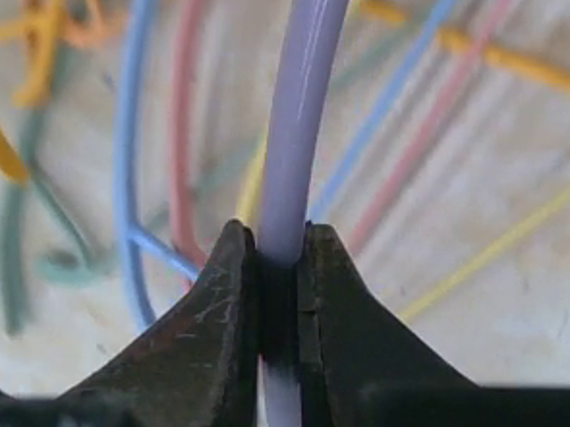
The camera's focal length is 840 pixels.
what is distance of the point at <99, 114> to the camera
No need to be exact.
Roughly 39cm
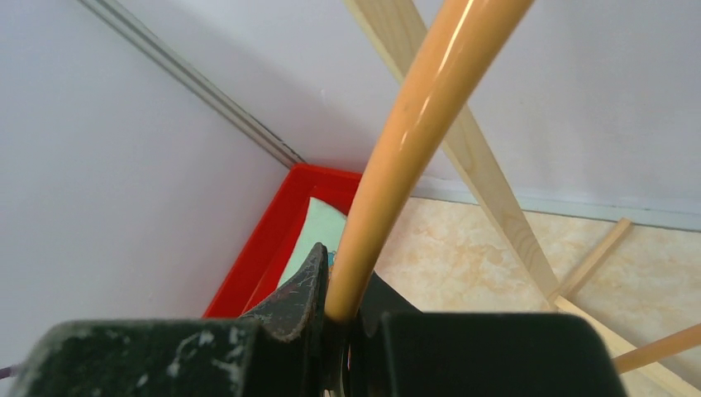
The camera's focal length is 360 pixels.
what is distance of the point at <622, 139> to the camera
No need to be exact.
Roughly 39cm
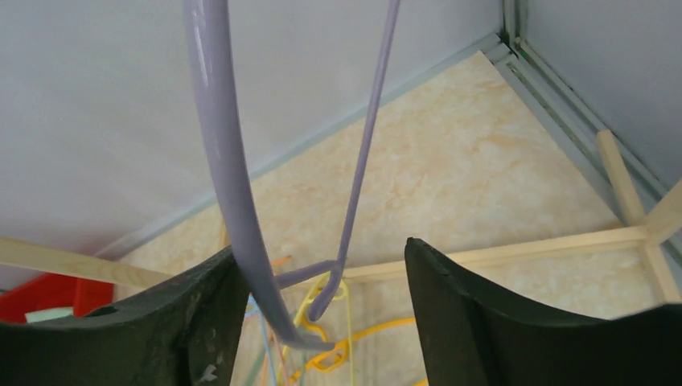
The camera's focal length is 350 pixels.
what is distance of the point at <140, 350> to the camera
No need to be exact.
Roughly 6cm
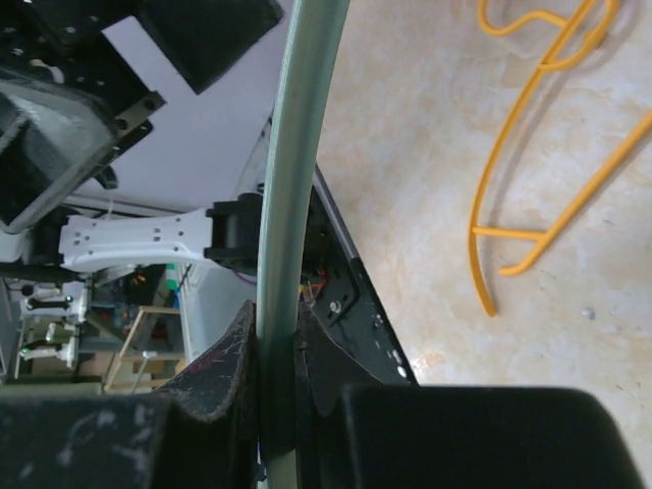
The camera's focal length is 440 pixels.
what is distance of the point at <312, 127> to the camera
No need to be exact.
Roughly 9cm
